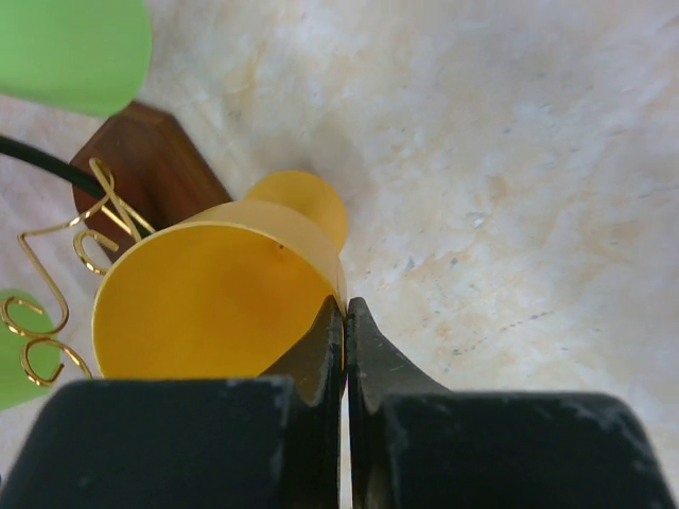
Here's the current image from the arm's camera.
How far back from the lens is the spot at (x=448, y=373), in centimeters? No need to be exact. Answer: The depth is 32 cm.
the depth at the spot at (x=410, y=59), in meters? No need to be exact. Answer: Depth: 0.28 m.
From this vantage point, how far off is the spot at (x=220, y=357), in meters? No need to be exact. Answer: I'd estimate 0.18 m.
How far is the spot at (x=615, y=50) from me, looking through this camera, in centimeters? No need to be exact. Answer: Roughly 25 cm.
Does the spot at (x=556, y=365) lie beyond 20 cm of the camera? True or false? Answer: true
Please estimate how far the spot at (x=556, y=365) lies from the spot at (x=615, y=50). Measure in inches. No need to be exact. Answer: About 8 in.
